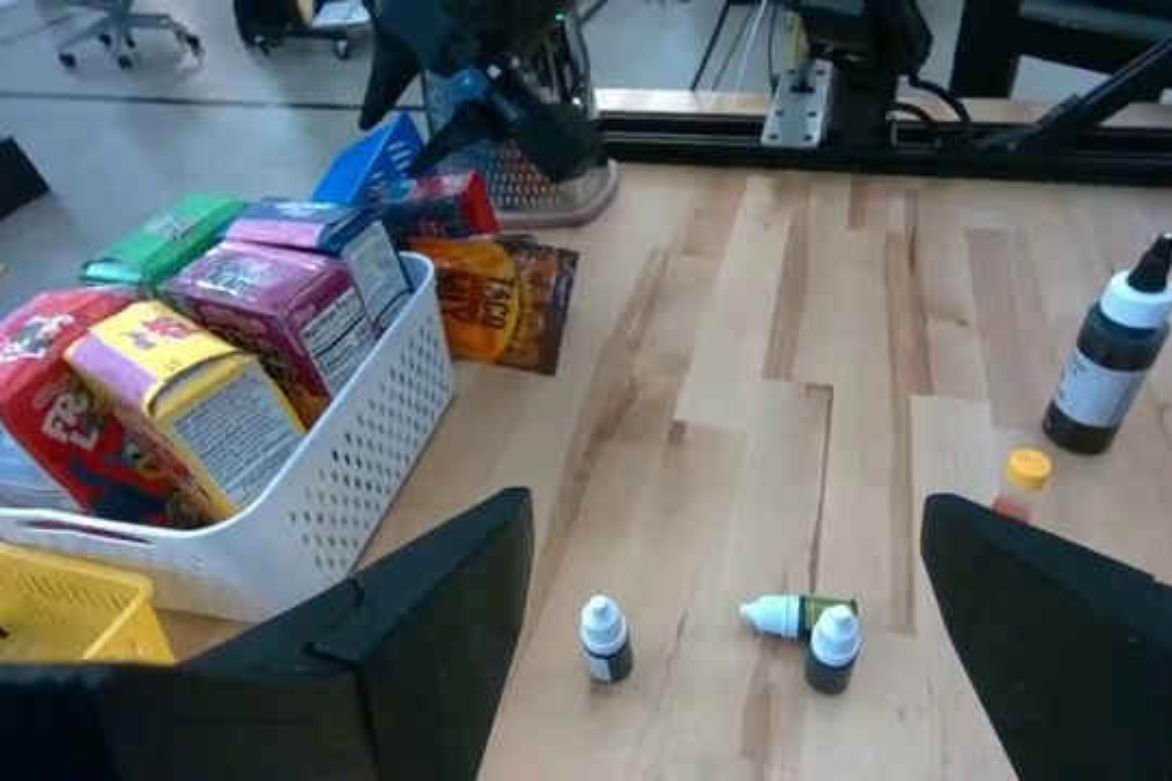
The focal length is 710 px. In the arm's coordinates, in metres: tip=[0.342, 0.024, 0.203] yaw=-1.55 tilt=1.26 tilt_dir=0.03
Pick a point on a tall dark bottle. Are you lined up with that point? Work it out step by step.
Tall dark bottle: at (1125, 328)
Spot straight below the gripper: below the picture
Offset right in the picture ≈ 0.194 m
Offset up in the picture ≈ 0.194 m
Picture right, in the arm's axes = (cos(yaw), sin(yaw)) = (cos(-1.55), sin(-1.55)) = (0.021, -1.000)
Picture up, in the arm's axes = (-sin(yaw), cos(yaw)) = (1.000, 0.021)
Move = offset right * picture right + offset up * picture up = 0.194 * (0.021, -1.000) + 0.194 * (1.000, 0.021) = (0.198, -0.190) m
Target = tip + move = (0.342, 0.024) + (0.198, -0.190) = (0.540, -0.166) m
Distance to move = sqrt(0.198^2 + (-0.190)^2) = 0.274 m
Lined up (within 0.02 m)? 0.274 >= 0.02, so no
